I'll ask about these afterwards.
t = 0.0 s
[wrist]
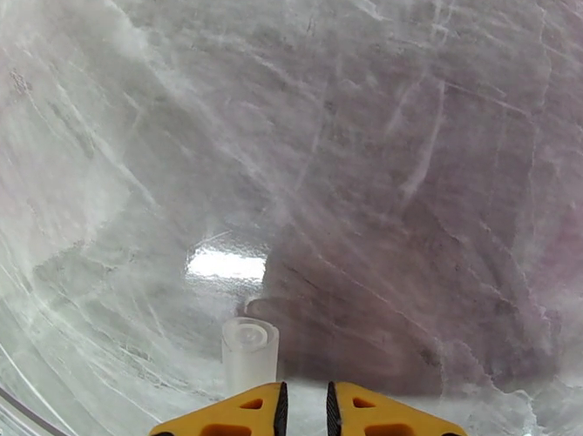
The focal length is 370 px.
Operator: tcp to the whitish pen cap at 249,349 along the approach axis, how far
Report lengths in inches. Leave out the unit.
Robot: 0.4
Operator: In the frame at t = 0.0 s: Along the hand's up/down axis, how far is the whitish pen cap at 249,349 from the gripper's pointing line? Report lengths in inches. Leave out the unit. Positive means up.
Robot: 0.3
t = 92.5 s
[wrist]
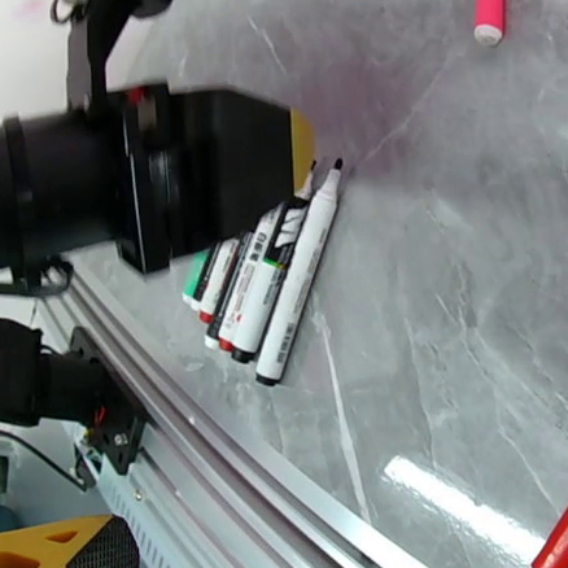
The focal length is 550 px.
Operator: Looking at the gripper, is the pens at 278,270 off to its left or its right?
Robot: left
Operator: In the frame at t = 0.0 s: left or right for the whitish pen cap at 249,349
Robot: left
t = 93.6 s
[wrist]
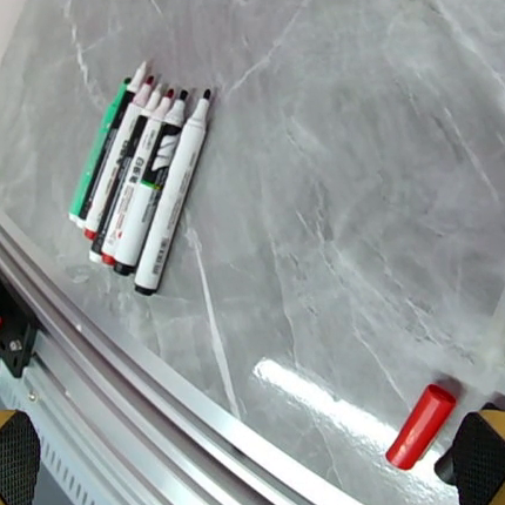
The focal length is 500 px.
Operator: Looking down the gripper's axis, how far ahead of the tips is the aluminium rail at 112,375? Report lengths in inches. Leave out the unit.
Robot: 7.4
